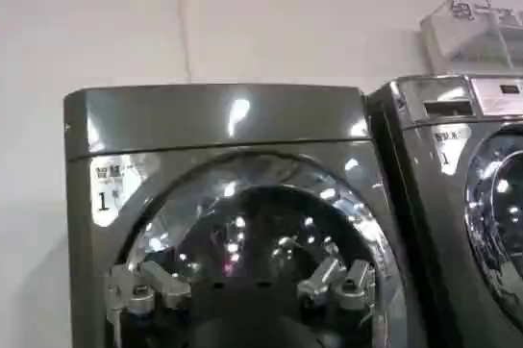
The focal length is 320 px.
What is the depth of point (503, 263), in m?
0.708
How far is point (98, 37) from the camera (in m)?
1.328
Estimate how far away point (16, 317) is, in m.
0.979
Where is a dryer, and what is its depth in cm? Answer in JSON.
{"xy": [188, 244], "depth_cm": 51.8}
